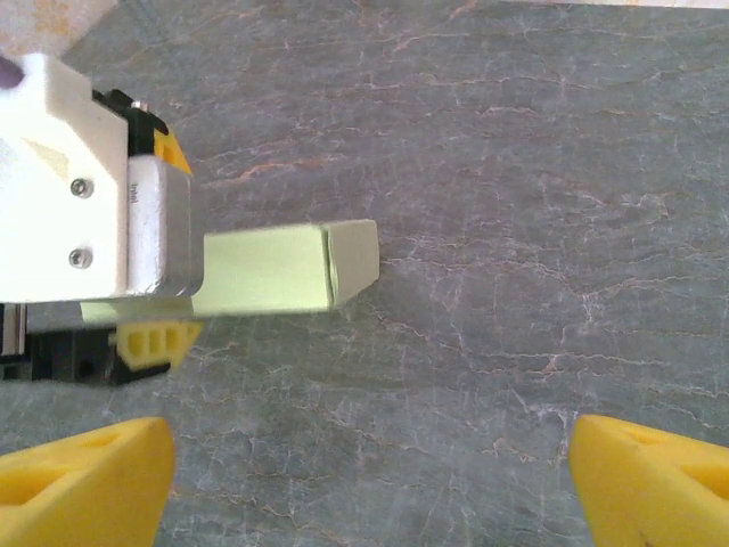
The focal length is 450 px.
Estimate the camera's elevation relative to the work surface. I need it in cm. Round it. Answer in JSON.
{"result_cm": 26}
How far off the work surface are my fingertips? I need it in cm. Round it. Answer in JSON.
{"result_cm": 17}
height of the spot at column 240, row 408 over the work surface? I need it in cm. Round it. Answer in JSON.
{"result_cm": 0}
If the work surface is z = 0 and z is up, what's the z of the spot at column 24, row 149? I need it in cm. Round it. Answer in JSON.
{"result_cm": 20}
